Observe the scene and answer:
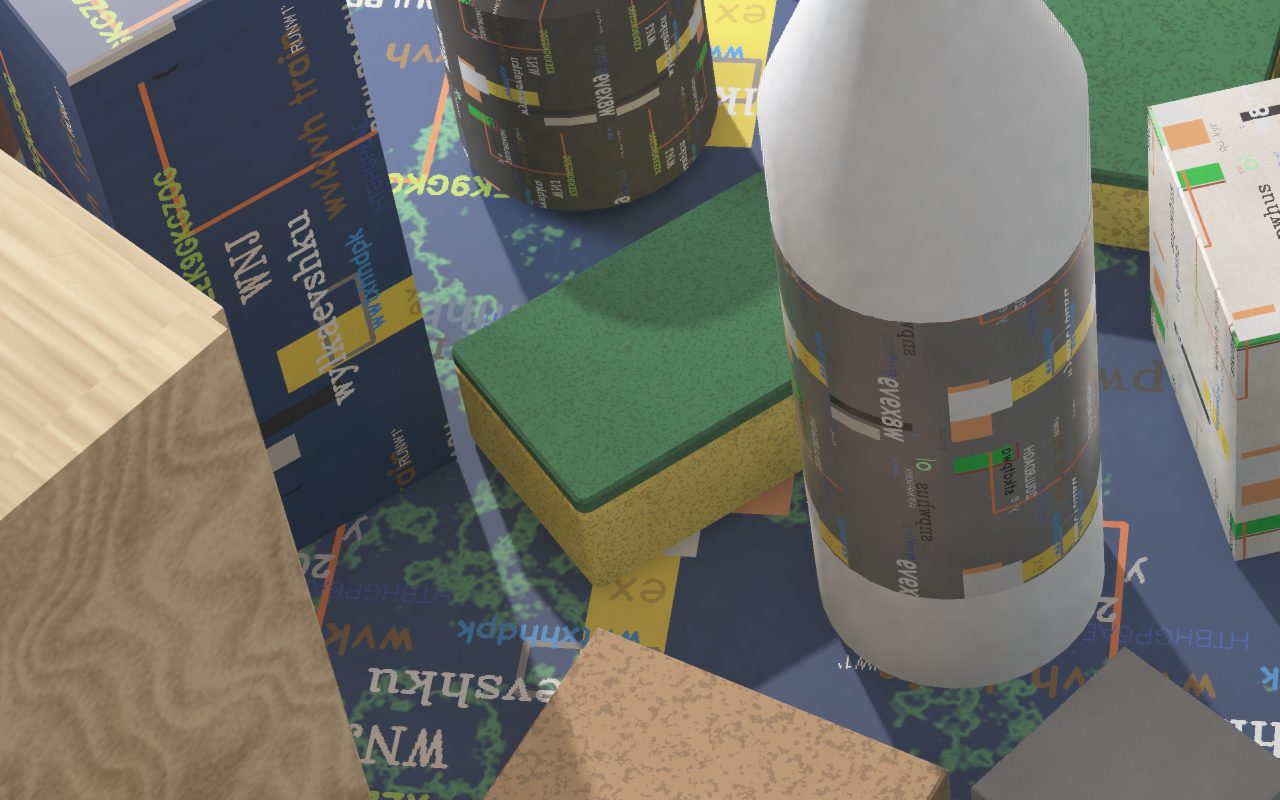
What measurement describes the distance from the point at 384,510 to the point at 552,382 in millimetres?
66

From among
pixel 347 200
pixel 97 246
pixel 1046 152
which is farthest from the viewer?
pixel 347 200

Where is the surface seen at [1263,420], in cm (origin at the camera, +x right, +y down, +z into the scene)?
(15.7, 0.5, 100.1)

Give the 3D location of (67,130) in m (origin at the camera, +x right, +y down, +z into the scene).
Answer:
(-0.137, -0.064, 0.950)

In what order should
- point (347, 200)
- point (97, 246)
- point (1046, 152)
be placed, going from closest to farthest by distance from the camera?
point (97, 246) → point (1046, 152) → point (347, 200)

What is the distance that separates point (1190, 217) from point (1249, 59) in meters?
0.124

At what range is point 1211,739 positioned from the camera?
94.9 centimetres

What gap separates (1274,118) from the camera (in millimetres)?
1020

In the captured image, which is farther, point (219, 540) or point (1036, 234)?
point (1036, 234)

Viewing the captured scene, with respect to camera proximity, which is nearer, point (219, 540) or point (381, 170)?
point (219, 540)

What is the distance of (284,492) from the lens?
3.487 feet

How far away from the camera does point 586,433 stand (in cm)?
104.6

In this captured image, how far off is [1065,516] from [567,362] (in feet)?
0.489

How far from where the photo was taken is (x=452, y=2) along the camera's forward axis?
3.581 feet

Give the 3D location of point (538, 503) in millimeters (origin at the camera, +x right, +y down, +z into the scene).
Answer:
(-27, 28, 1069)

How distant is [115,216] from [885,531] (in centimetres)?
20.4

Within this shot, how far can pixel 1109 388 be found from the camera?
42.80 inches

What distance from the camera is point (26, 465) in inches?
30.99

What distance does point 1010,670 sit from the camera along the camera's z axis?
1028mm

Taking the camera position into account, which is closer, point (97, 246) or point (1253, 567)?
point (97, 246)

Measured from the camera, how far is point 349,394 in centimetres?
105.2

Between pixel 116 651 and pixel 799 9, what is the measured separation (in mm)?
212
